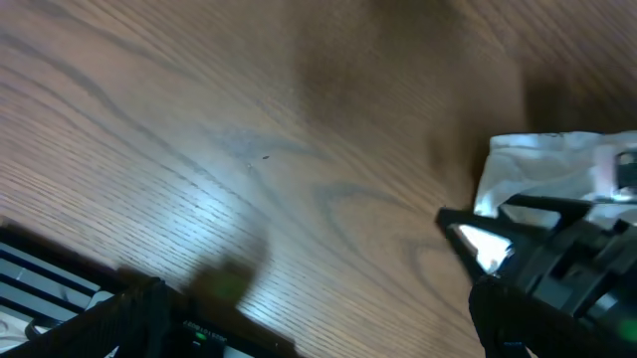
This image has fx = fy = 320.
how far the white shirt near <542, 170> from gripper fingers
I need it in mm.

about 303 mm

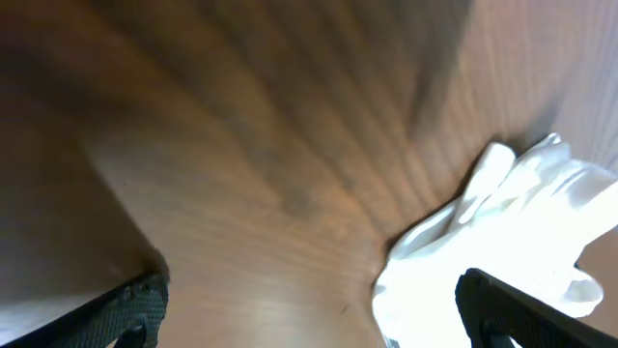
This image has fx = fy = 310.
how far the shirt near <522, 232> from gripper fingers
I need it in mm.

about 145 mm

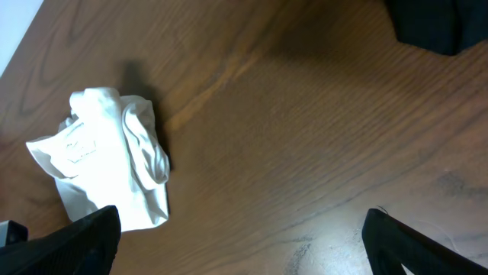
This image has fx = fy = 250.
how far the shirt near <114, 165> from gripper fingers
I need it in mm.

about 224 mm

